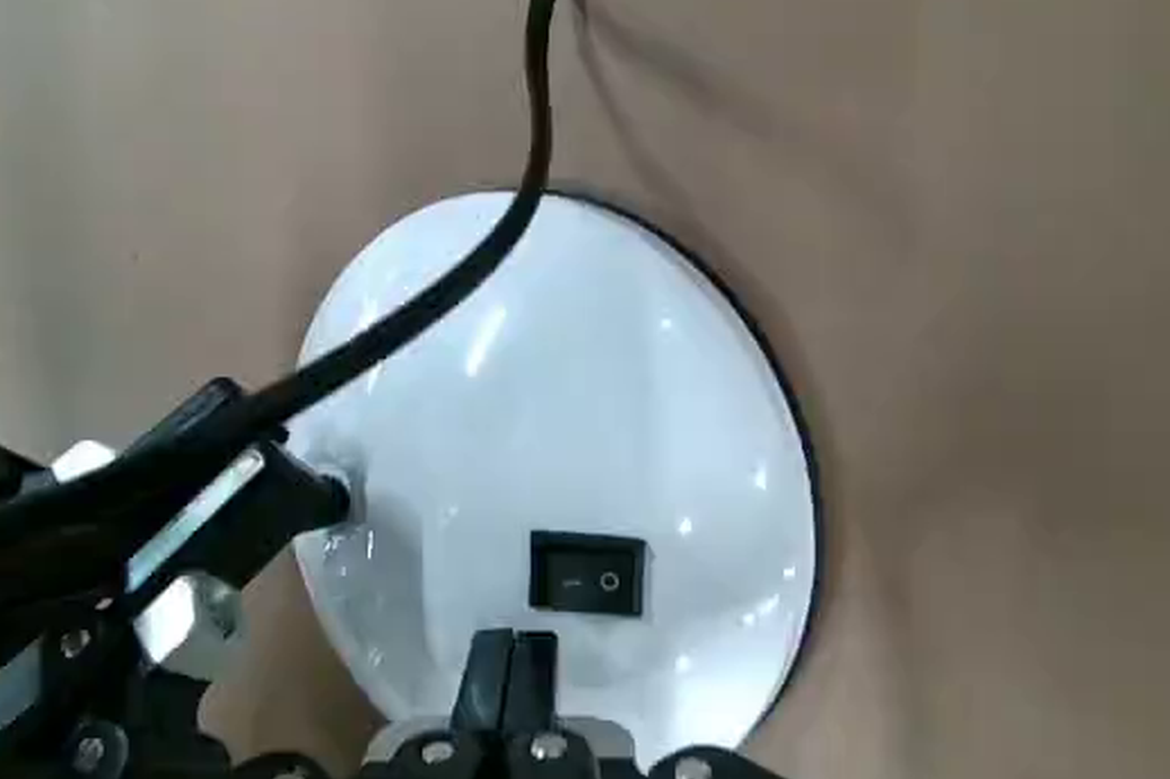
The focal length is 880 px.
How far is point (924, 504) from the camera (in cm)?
15.4
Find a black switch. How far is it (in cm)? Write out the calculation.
Pixel: (588, 579)
Edge pixels: (584, 612), (590, 533)
Apparent size = sqrt((590 - 584)**2 + (612 - 533)**2) = 79 px
Real size ~ 1.7 cm
Depth = focal length * real size / apparent size = 880 * 1.7 / 79 = 18.9 cm
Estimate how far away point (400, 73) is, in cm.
21.1
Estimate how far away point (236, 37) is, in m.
0.242
